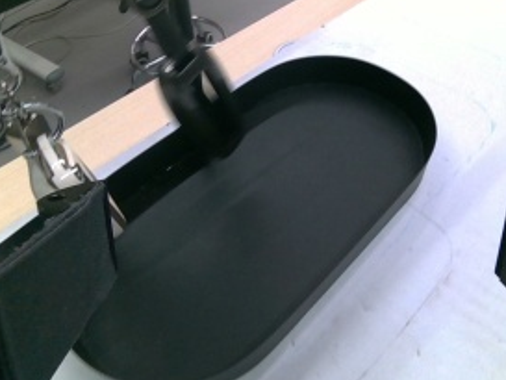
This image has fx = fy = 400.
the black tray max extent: 11.7 in.
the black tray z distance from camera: 11.1 in.
